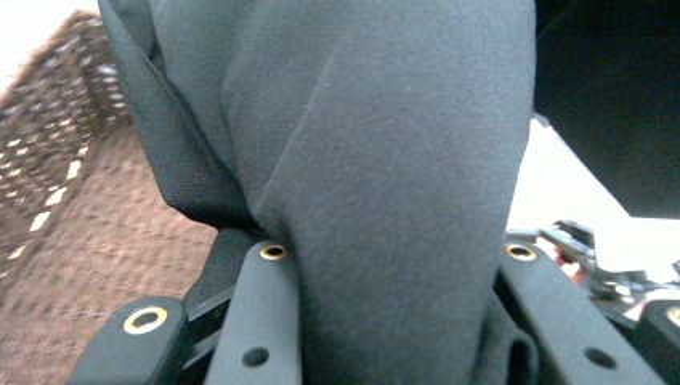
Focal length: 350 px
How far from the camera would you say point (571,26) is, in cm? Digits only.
111.7
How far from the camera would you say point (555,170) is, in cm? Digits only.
52.8
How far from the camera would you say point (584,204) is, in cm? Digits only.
51.6
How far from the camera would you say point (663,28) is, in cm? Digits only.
95.5
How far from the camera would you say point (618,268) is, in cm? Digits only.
35.0
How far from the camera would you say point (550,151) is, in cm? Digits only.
54.5
